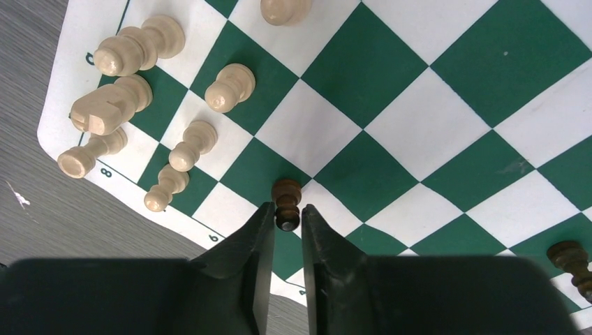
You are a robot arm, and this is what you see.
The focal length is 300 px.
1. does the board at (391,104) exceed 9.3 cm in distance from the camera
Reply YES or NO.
YES
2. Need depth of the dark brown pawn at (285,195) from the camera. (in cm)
15.2 cm
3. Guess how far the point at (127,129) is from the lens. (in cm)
15.7 cm
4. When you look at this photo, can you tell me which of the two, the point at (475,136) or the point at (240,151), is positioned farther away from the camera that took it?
the point at (240,151)
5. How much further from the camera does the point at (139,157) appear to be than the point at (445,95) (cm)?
4.2 cm
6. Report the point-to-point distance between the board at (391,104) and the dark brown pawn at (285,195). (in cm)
6.5 cm
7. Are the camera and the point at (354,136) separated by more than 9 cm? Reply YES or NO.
YES
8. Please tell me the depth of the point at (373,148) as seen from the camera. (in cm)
14.2 cm
